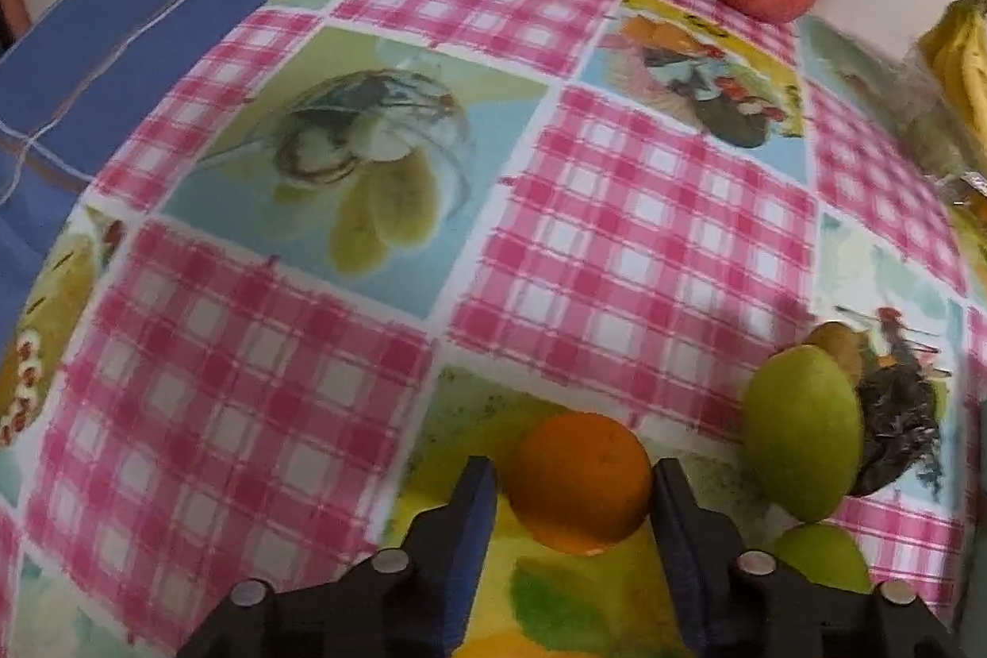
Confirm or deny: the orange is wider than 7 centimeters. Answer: no
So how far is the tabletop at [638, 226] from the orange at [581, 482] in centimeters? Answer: 9.3 centimeters
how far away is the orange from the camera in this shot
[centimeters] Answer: 10.2 centimeters
